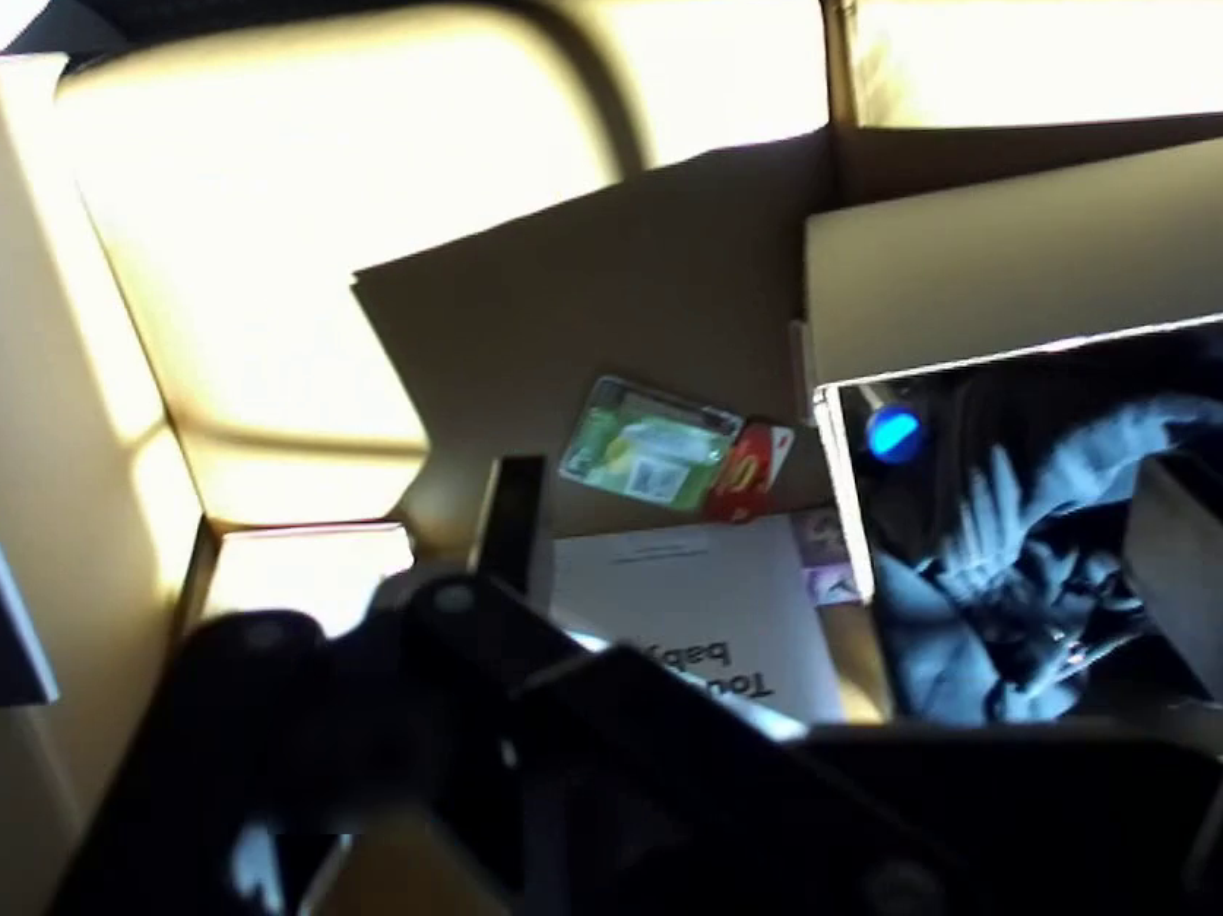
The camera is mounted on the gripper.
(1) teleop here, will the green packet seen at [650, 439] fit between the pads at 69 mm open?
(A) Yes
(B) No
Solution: B
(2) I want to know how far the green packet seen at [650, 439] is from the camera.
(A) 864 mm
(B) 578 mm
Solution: A
